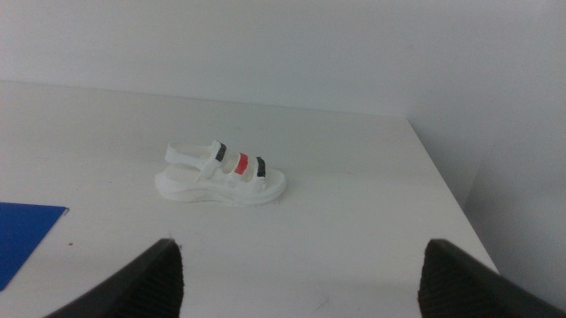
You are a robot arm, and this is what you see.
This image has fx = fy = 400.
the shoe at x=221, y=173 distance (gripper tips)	302 mm
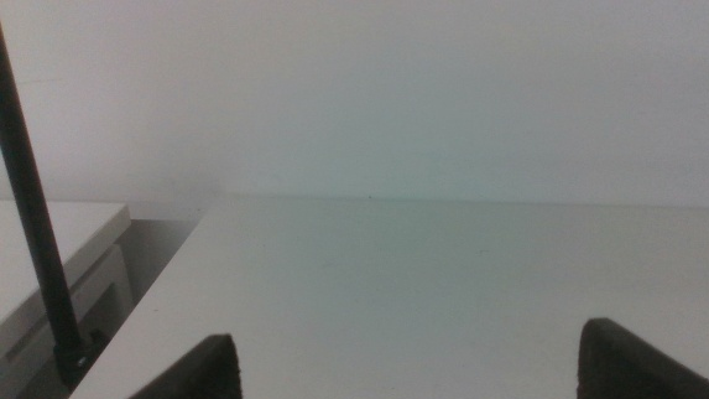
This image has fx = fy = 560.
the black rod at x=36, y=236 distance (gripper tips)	428 mm
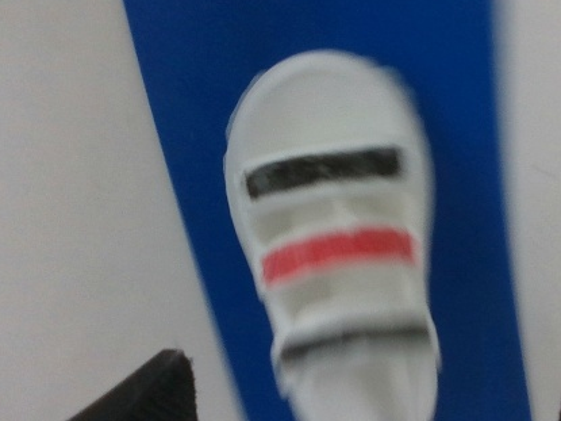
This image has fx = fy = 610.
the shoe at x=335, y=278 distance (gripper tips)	58 mm
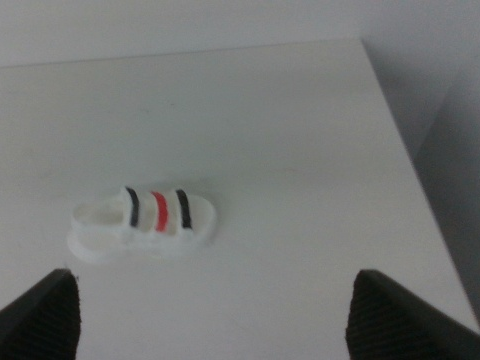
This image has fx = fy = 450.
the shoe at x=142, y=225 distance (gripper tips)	286 mm
